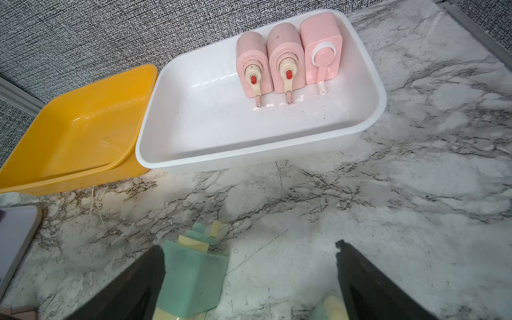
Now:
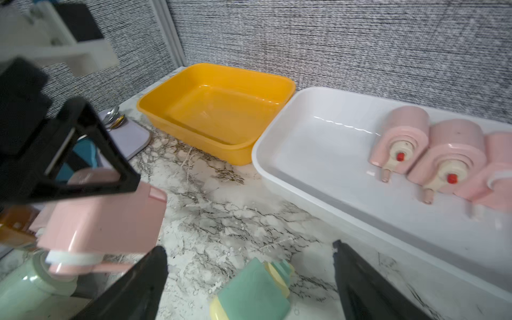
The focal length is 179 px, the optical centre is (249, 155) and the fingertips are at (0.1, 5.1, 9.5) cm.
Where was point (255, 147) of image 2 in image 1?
[137, 148]
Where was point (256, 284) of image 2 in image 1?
[169, 260]
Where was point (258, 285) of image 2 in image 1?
[170, 260]
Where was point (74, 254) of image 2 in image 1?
out of view
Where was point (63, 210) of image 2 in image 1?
out of view
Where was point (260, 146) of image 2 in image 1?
[142, 144]
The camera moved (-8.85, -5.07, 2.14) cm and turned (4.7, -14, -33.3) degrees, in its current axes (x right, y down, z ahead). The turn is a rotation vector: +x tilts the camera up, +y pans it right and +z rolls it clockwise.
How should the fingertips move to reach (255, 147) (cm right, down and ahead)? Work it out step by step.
Match in image 1: (137, 148)
Lens distortion: small
Corrected for the turn = (137, 148) rotated by (-4.7, 14, 33.3) degrees = (205, 120)
Disparity in x = 205 - 255 = -50 px
Pixels from centre = 205 - 249 = -44 px
Depth = (focal length * move right - pixels from centre * move ahead) / disparity = (179 * (-8.85) - (-44) * 2.14) / (-50) = (-1584.15 - (-94.16)) / (-50) = -1489.99 / (-50) = 29.8 cm
Right of the camera = (x - centre x) * depth / focal length = (255 - 249) * 29.8 / 179 = 1.0 cm
Down from the camera = (y - centre y) * depth / focal length = (147 - 155) * 29.8 / 179 = -1.3 cm
Offset = (right, down, depth) - fingertips = (1.0, -1.3, 29.8) - (0.1, 5.1, 9.5) = (0.9, -6.4, 20.3) cm
Between the fingers? no
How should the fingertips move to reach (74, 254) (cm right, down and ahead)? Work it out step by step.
Match in image 1: out of view, so can't triangulate
Depth by eye ~ 12.9 cm
Right of the camera ~ -12.7 cm
Down from the camera ~ 6.7 cm
Offset = (right, down, depth) - fingertips = (-12.7, 6.7, 12.9) - (0.1, 5.1, 9.5) = (-12.8, 1.6, 3.4) cm
Between the fingers? no
